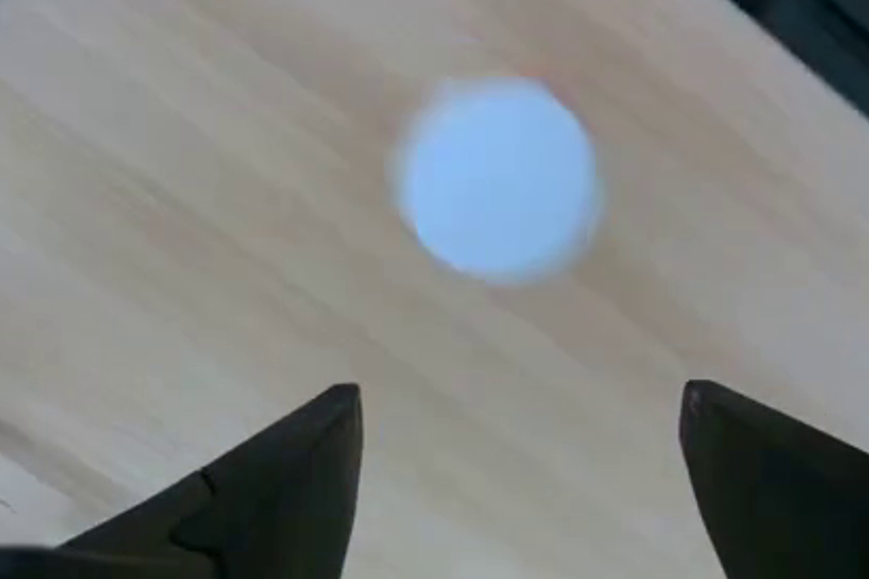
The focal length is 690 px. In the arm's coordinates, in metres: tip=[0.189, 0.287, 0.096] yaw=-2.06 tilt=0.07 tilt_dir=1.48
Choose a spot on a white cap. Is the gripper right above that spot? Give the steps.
White cap: pixel (494, 179)
Spot straight below the gripper: (516, 287)
Offset right in the picture ≈ -0.005 m
Offset up in the picture ≈ 0.039 m
Picture right, in the arm's axes = (cos(yaw), sin(yaw)) = (cos(-2.06), sin(-2.06)) = (-0.470, -0.883)
Picture up, in the arm's axes = (-sin(yaw), cos(yaw)) = (0.883, -0.470)
Move = offset right * picture right + offset up * picture up = -0.005 * (-0.470, -0.883) + 0.039 * (0.883, -0.470) = (0.037, -0.014) m
Target = tip + move = (0.189, 0.287) + (0.037, -0.014) = (0.226, 0.273) m
Distance to move = sqrt(0.037^2 + (-0.014)^2) = 0.040 m
Lined up (within 0.02 m)? 0.040 >= 0.02, so no
